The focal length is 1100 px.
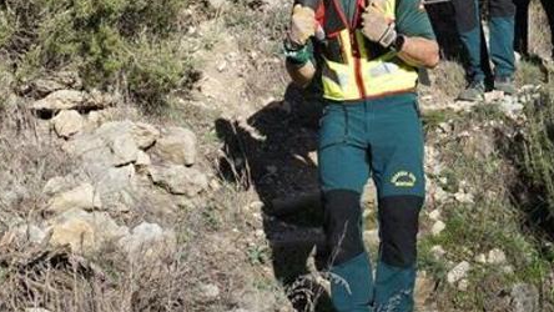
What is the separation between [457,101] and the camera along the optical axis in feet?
22.8

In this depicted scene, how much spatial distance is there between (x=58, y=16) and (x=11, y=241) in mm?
1584

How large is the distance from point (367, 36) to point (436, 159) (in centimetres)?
202

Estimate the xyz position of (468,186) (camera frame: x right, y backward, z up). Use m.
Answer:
(1.09, -6.19, -0.18)

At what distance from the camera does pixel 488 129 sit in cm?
657

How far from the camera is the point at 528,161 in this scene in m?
5.95

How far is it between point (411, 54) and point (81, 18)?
245 cm

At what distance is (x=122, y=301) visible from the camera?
15.7ft

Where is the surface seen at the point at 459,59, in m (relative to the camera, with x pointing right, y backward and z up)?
(1.26, -7.51, 0.67)

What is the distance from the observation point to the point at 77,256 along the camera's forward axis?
5.06m

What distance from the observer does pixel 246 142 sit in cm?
665

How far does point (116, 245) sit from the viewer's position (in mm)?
5234

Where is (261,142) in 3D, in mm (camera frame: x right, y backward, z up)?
(-93, -6738, 81)

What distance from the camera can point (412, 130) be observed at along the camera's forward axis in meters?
4.76

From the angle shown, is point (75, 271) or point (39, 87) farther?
point (39, 87)

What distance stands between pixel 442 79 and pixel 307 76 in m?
2.53

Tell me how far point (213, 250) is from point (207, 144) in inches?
41.8

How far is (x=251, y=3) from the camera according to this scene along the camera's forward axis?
7674 millimetres

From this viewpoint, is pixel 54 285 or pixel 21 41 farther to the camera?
pixel 21 41

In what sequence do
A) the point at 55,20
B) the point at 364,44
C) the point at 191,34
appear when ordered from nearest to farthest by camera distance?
1. the point at 364,44
2. the point at 55,20
3. the point at 191,34

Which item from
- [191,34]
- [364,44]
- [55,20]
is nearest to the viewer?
[364,44]

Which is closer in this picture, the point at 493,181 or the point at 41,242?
the point at 41,242

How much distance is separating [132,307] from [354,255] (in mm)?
1008
